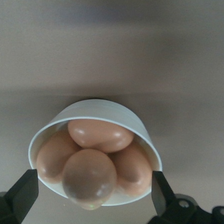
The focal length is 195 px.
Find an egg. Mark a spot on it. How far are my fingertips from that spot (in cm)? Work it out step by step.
Where the fingertips would meet: pixel (96, 175), depth ~ 16.4 cm
Egg: pixel (89, 178), depth ~ 14.1 cm
Forward = object depth - fingertip depth = 14.1 - 16.4 = -2.3 cm
Right of the fingertips ~ -0.4 cm
Down from the fingertips ~ -0.6 cm
Distance = sqrt(forward**2 + right**2 + down**2) = sqrt((-2.3)**2 + (-0.4)**2 + (-0.6)**2) = 2.4 cm
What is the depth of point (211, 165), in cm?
21.9
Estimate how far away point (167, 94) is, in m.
0.175
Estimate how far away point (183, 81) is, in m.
0.167
